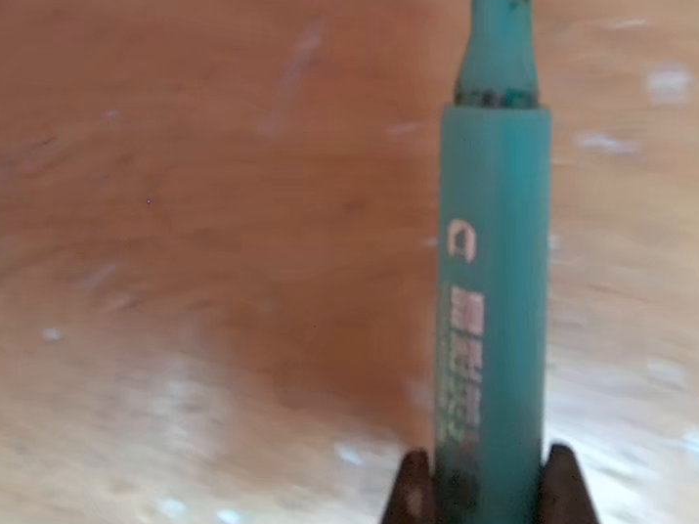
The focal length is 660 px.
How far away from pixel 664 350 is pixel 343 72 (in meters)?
0.08

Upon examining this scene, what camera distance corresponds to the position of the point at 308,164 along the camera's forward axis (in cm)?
12.2

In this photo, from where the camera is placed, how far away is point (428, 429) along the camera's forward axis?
0.443 ft

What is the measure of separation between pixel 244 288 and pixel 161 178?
0.02 metres

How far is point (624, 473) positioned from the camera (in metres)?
0.14

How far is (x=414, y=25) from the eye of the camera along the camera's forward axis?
0.378 feet

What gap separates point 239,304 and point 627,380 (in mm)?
77

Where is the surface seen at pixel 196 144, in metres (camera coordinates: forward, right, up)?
(0.122, -0.026, 0.020)

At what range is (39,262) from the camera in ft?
0.42

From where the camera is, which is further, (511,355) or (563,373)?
(563,373)

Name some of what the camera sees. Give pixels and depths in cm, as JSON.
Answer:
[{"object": "green marker pen", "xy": [497, 278], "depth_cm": 8.1}]

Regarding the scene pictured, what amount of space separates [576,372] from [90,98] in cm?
10.2

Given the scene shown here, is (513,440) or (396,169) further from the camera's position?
(396,169)

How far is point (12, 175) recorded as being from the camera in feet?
0.41

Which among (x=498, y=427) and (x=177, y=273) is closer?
(x=498, y=427)

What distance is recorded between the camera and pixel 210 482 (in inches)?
5.42

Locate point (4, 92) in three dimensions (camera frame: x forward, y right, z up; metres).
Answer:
(0.120, -0.057, 0.028)

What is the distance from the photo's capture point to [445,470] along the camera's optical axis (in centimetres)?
8.8
